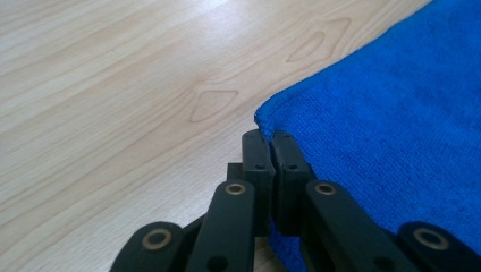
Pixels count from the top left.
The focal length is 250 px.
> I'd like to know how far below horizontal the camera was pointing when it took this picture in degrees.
64°
